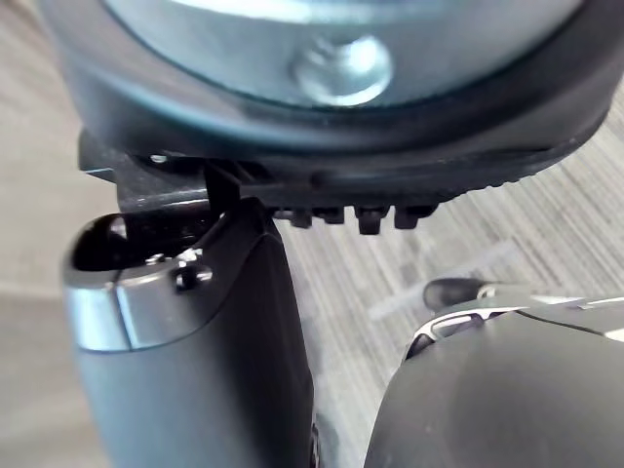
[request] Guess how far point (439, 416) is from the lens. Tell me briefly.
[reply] It's about 0.116m away.
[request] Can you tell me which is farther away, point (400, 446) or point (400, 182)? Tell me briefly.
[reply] My answer is point (400, 446).
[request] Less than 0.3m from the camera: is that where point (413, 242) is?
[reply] no
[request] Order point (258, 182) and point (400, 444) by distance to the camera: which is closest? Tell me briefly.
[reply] Point (258, 182) is in front.
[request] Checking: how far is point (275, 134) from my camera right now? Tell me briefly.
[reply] 0.053m or so.
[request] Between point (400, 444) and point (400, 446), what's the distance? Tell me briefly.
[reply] I'd say 0.009m.
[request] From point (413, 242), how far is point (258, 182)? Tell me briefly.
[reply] About 0.584m apart.
